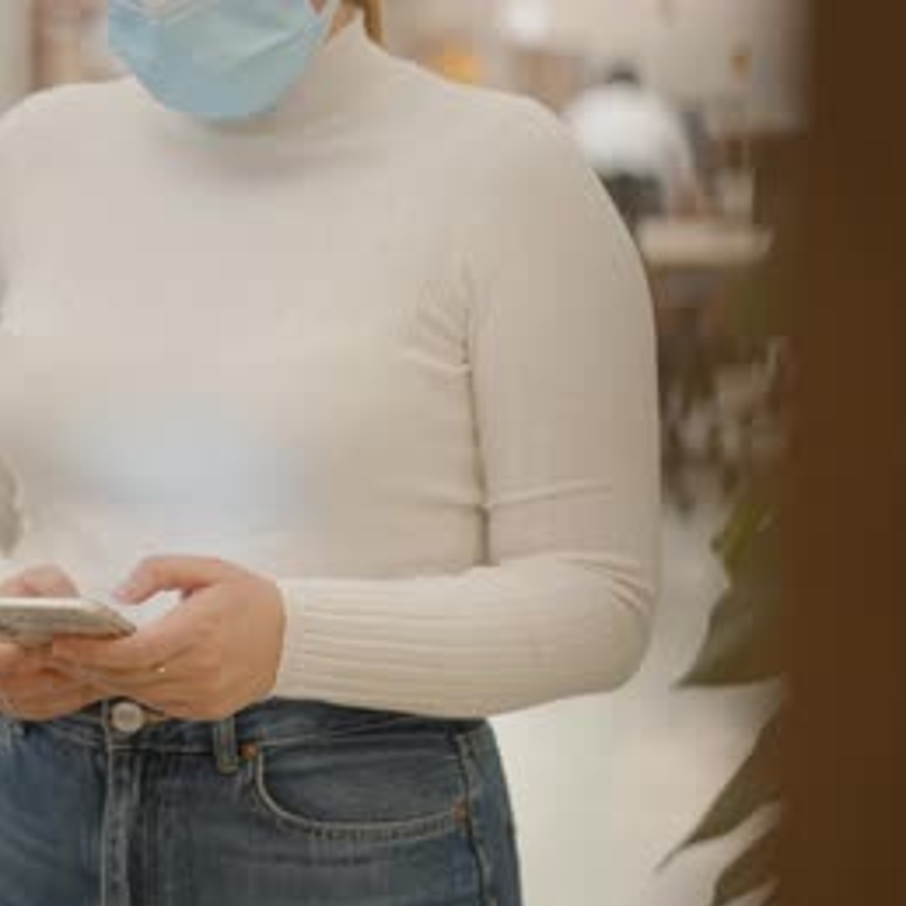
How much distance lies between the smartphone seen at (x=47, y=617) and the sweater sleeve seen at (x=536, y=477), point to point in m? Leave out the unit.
0.31

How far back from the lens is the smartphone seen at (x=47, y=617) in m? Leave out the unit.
2.15

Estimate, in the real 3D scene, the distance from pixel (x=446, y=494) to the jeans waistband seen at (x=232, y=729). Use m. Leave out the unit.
0.19

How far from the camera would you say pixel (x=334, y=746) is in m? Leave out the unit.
2.25

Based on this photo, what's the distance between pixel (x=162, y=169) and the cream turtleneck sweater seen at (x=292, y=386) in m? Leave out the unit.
0.19

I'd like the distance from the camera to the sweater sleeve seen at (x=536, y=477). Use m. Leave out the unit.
2.23

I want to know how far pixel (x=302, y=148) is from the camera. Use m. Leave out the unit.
2.30

